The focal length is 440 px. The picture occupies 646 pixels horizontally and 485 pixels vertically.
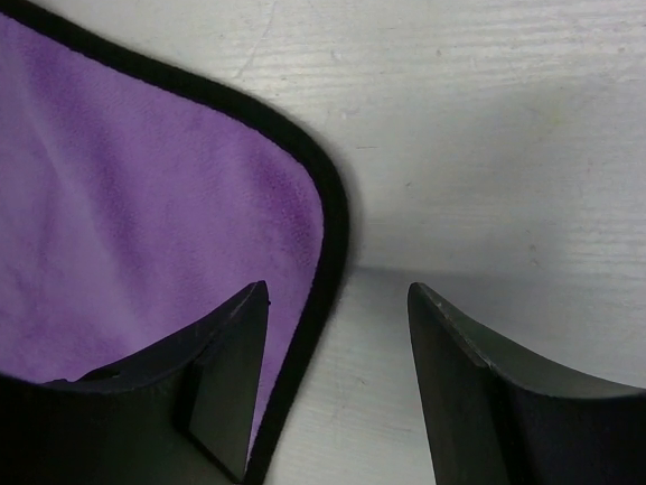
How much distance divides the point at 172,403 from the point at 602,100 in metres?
0.128

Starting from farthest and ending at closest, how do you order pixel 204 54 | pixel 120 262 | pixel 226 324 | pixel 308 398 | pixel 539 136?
pixel 120 262, pixel 308 398, pixel 204 54, pixel 539 136, pixel 226 324

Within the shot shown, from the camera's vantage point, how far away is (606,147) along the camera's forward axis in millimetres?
119

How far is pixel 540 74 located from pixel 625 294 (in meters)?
0.070

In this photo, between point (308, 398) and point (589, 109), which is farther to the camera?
point (308, 398)

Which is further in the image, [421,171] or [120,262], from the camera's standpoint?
[120,262]

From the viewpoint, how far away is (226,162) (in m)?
0.173

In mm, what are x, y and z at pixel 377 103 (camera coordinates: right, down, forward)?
(18, -45, 142)

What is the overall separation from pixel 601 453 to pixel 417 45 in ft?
0.396

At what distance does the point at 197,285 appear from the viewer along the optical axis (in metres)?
0.197

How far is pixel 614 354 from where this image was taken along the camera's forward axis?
13.4 centimetres

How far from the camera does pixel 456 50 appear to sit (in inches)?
5.06

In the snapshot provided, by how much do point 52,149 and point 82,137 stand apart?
2.2 centimetres

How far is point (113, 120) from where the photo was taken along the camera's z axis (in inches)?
7.50

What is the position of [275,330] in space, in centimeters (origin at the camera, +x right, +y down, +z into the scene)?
(-2.0, 3.7, 18.6)

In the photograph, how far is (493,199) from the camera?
0.136 meters

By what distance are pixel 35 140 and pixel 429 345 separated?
20.7 cm

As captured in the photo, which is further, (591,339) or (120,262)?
(120,262)

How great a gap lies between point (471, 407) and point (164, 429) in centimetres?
5.2

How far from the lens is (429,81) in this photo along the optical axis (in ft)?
0.440

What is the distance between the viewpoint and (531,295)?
0.139 metres

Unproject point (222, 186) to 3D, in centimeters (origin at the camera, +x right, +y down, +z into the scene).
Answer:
(-4.0, -2.2, 17.7)

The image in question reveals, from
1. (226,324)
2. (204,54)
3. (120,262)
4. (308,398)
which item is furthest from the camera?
(120,262)
